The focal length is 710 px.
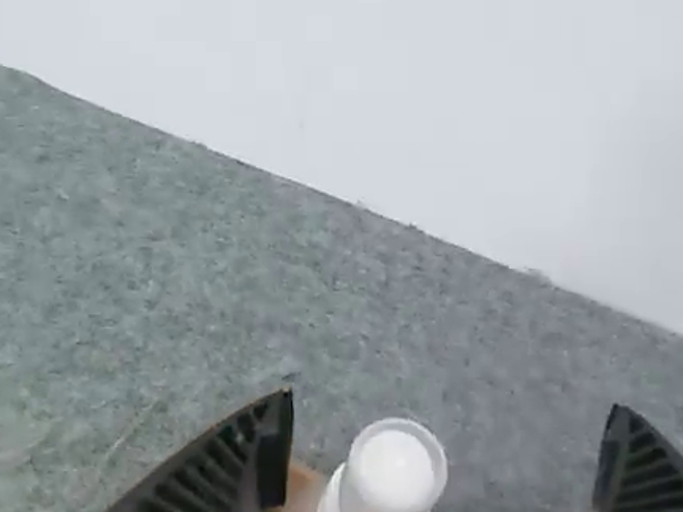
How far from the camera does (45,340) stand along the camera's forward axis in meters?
0.38

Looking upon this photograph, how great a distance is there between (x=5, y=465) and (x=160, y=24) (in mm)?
292

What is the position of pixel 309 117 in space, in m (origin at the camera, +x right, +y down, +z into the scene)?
(-0.022, -0.095, 0.492)

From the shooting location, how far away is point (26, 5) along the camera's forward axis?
512 millimetres

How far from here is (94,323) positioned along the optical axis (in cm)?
39.6

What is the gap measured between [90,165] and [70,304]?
113mm

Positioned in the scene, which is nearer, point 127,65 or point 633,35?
point 633,35

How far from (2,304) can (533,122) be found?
0.32m

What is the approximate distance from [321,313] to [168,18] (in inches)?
8.71

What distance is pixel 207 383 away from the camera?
385 mm

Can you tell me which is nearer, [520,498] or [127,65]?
[520,498]

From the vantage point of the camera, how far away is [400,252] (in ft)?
1.55

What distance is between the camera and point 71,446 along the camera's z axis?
0.35 meters

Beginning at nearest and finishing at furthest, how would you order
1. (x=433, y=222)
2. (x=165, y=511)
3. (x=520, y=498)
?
(x=165, y=511)
(x=520, y=498)
(x=433, y=222)

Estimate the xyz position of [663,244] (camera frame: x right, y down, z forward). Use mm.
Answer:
(207, -8, 452)

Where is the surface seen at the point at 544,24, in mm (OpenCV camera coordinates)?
(111, -127, 390)

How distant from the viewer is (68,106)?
50.5 centimetres

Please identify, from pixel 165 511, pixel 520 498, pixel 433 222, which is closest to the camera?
pixel 165 511

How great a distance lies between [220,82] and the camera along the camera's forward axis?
1.632 feet

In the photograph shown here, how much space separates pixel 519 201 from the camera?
47.6 cm

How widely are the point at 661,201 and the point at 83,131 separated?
0.38 m

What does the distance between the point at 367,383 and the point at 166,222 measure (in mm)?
164
